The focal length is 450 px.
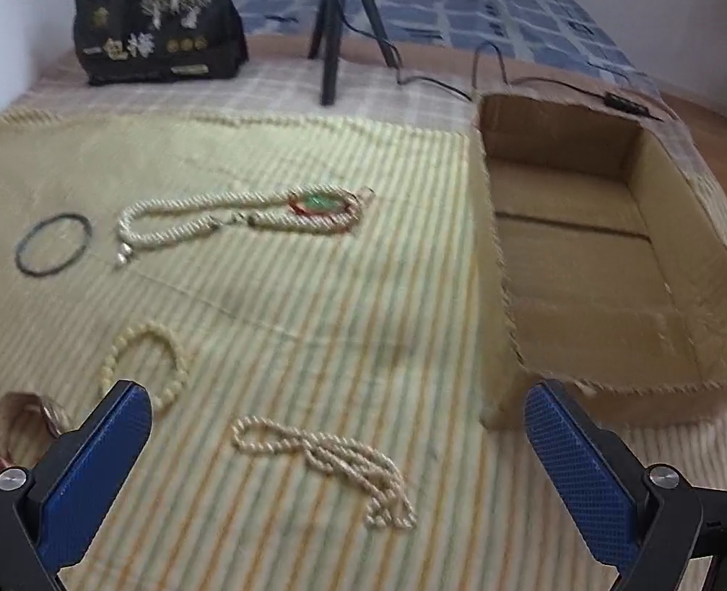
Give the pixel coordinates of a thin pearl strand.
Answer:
(325, 456)

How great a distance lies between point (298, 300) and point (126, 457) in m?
0.188

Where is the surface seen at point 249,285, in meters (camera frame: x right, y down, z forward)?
(-0.073, -0.006, 0.278)

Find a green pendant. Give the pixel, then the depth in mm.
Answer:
(321, 204), 328 mm

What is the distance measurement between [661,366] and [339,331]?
20.9 centimetres

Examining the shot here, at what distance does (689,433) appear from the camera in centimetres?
21.3

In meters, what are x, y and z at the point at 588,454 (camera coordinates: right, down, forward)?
(0.045, 0.033, 0.077)

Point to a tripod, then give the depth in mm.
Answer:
(340, 13), 405 mm

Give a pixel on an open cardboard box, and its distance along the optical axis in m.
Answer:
[701,272], 0.249 m

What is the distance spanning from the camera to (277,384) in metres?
0.237

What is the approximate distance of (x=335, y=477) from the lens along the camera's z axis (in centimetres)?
20.7

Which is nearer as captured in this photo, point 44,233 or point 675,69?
point 44,233

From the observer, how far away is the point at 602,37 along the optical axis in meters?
0.800

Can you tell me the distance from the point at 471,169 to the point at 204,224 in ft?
0.662

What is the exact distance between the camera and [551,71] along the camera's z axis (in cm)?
54.1

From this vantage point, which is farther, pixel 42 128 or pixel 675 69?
pixel 675 69

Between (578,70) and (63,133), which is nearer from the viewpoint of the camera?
(63,133)

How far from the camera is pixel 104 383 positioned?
0.226m

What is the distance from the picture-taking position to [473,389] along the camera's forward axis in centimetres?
23.9

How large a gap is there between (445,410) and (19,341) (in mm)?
279

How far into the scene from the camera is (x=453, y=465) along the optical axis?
21.1 centimetres
